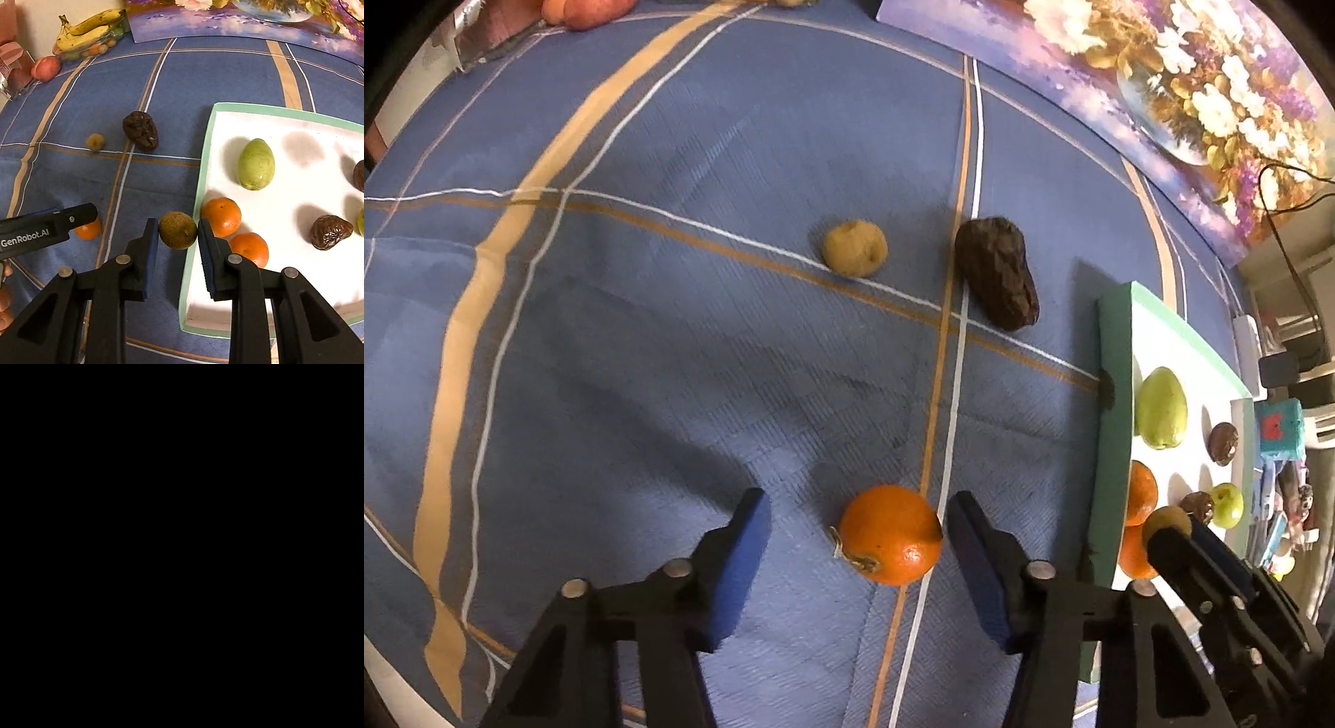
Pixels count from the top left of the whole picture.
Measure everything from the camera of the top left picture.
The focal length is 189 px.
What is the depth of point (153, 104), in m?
0.26
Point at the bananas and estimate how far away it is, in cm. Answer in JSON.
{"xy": [91, 28], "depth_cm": 33.3}
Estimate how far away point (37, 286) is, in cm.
18.0
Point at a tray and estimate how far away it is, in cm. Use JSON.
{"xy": [204, 160], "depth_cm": 17.8}
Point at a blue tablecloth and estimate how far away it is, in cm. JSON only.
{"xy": [183, 93], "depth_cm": 25.3}
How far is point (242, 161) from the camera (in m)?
0.17
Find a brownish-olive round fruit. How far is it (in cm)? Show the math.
Position in the image: (177, 230)
Edges: (177, 211), (177, 249)
Apparent size = 249 − 211 = 38 px
Real size ≈ 2.5 cm
Distance = focal length × real size ÷ apparent size = 189 × 2.5 ÷ 38 = 12.4 cm
